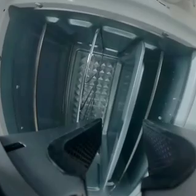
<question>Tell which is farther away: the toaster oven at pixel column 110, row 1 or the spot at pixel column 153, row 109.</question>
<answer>spot at pixel column 153, row 109</answer>
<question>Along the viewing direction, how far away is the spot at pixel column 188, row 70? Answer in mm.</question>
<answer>71</answer>
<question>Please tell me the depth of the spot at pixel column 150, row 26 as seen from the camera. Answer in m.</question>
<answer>0.053</answer>
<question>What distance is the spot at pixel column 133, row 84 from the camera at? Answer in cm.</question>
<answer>9.4</answer>
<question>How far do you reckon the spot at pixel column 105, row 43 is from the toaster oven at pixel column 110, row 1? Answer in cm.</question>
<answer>10.8</answer>
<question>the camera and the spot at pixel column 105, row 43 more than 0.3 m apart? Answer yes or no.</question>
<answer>No</answer>
